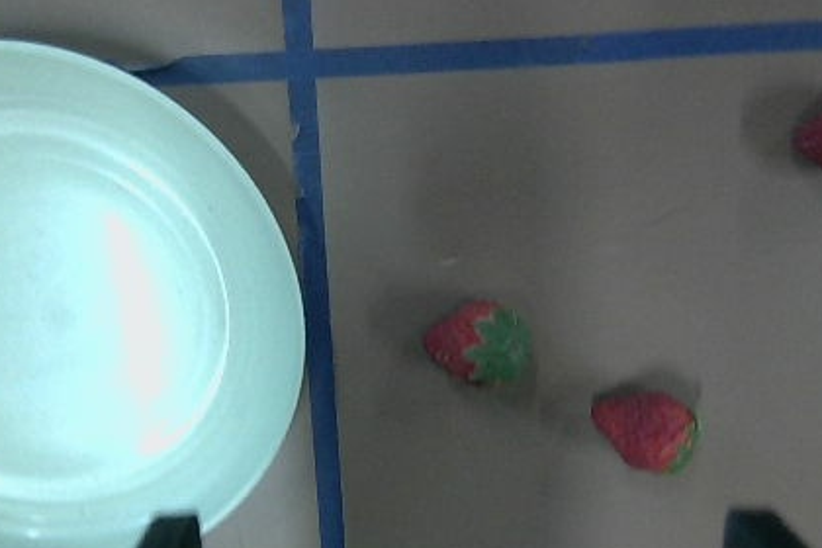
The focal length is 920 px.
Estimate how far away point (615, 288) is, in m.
0.344
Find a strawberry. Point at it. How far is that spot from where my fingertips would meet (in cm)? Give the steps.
Where the fingertips would meet: pixel (461, 543), depth ≈ 15.9 cm
Strawberry: pixel (482, 343), depth ≈ 31.7 cm
Forward = object depth - fingertip depth = 31.7 - 15.9 = 15.8 cm
Right of the fingertips ≈ 1.9 cm
Down from the fingertips ≈ -3.1 cm
Total distance = sqrt(forward^2 + right^2 + down^2) = sqrt(15.8^2 + 1.9^2 + (-3.1)^2) = 16.2 cm
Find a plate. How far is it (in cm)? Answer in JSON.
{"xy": [30, 339], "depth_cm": 33.8}
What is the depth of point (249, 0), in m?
0.311
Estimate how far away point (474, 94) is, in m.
0.322
